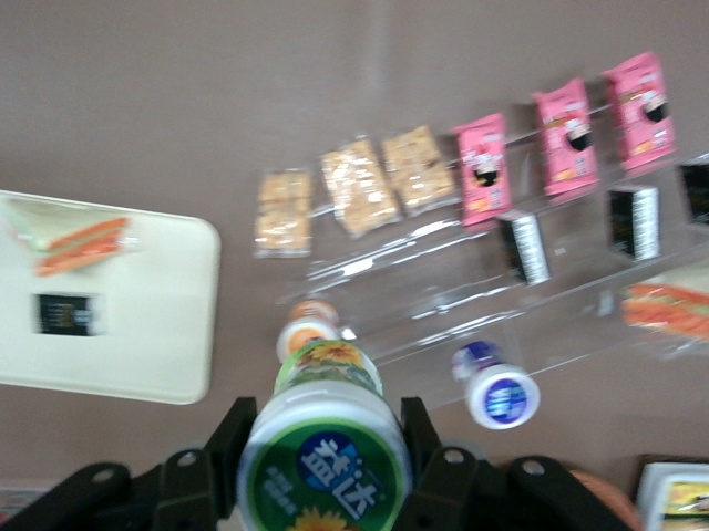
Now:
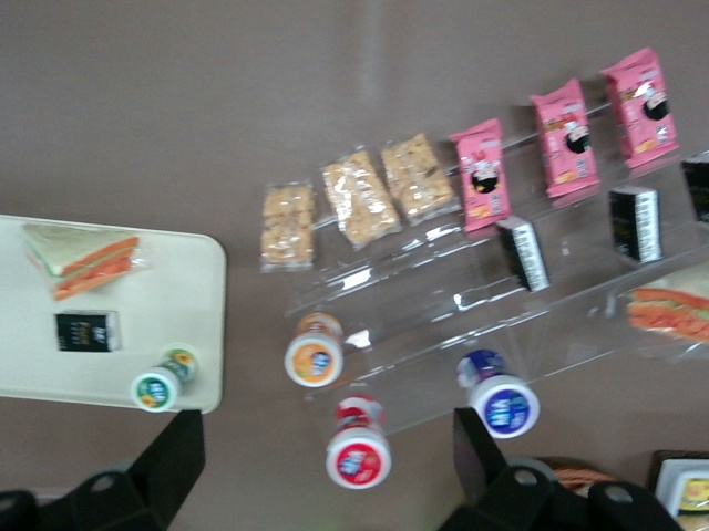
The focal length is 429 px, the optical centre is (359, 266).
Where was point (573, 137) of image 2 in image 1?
[574, 135]
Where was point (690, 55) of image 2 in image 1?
[687, 64]
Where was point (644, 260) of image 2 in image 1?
[640, 258]
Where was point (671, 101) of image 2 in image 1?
[671, 104]
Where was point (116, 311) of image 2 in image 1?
[102, 294]
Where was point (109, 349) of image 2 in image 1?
[90, 333]
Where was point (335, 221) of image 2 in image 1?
[333, 210]
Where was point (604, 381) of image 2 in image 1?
[593, 382]
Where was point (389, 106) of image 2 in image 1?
[392, 97]
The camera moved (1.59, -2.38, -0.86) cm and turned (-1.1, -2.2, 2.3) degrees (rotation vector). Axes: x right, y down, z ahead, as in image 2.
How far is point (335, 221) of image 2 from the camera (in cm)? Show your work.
Same point in image 1: (333, 210)
Lens distortion: small
With the camera's turn undone = (333, 210) rotated by (1.1, 2.2, -2.3) degrees = (347, 202)
Disparity in y = 202 - 221 = -19 px
Pixels from centre = 202 - 266 = -64 px
Depth = (focal length * move down - pixels from centre * move ahead) / disparity = (429 * (-2.38) - (-64) * (-0.86)) / (-19) = (-1021.02 - 55.04) / (-19) = -1076.06 / (-19) = 56.6 cm
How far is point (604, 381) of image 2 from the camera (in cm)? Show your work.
Same point in image 1: (593, 382)
Lens distortion: small
With the camera's turn undone = (593, 382) rotated by (1.1, 2.2, -2.3) degrees = (618, 366)
Disparity in y = 366 - 381 = -15 px
Pixels from centre = 366 - 266 = 100 px
Depth = (focal length * move down - pixels from centre * move ahead) / disparity = (429 * (-2.38) - 100 * (-0.86)) / (-15) = (-1021.02 - (-86)) / (-15) = -935.02 / (-15) = 62.3 cm
